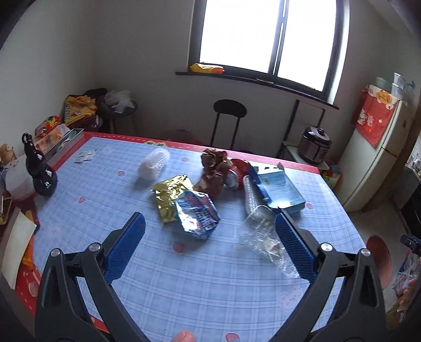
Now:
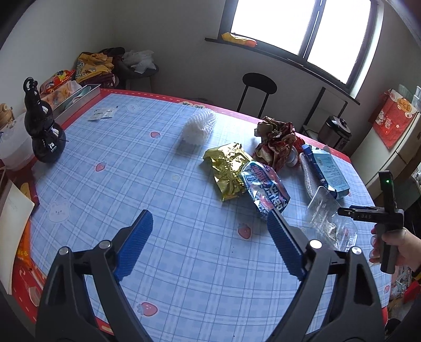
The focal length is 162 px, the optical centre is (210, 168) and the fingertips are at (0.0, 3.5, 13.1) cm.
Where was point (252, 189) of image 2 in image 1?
[183, 213]
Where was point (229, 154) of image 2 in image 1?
[171, 186]
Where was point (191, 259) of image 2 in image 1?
[135, 265]
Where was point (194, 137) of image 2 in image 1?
[148, 174]
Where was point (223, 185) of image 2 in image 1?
[163, 211]
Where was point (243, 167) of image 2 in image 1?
[179, 195]
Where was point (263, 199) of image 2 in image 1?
[193, 221]
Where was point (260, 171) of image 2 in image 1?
[193, 198]
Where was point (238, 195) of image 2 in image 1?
[176, 218]
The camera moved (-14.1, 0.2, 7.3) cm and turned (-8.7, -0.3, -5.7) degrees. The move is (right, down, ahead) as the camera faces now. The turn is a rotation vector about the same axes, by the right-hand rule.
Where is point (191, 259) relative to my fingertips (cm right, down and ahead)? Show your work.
Match in image 1: (135, 265)
Lens distortion: too large to triangulate
Estimated depth ≈ 21.7 cm
Right of the camera ≈ -2.9 cm
Down from the camera ≈ 13.8 cm
Offset = (right, down, depth) - fingertips = (-2.9, 13.8, 21.7) - (0.0, 3.5, 13.1) = (-2.9, 10.3, 8.6) cm
Between the fingers? no
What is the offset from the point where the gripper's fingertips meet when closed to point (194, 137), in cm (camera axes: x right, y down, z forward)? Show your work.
Match in image 1: (148, 174)
Lens distortion: too large to triangulate
Estimated depth ≈ 35.6 cm
Right of the camera ≈ -3.6 cm
Down from the camera ≈ -7.0 cm
Offset = (right, down, depth) - fingertips = (-3.6, -7.0, 35.6) - (0.0, 3.5, 13.1) = (-3.6, -10.5, 22.5) cm
Between the fingers? no
